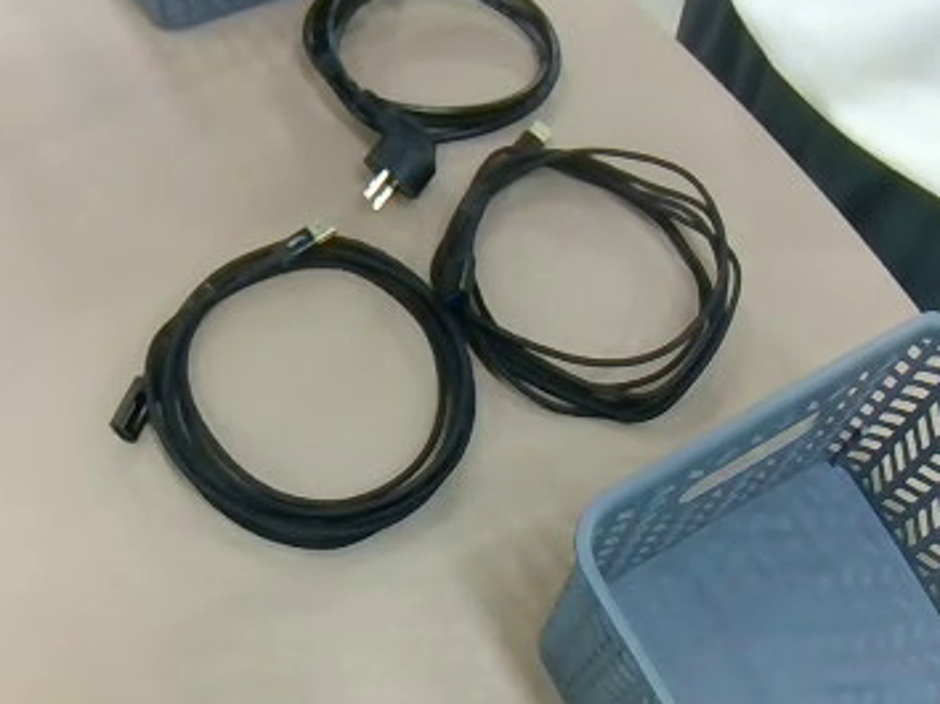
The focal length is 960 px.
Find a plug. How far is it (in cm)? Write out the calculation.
Position in the image: (404, 158)
Edge pixels: (367, 161), (433, 166)
Span in the image = √((433 - 367)² + (166 - 161)²) = 66 px
True span ≈ 3.6 cm
Depth = focal length × true span / span in the image = 960 × 3.6 / 66 = 52.4 cm
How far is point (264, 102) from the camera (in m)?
0.561
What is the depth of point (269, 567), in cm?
44.6
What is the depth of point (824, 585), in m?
0.441
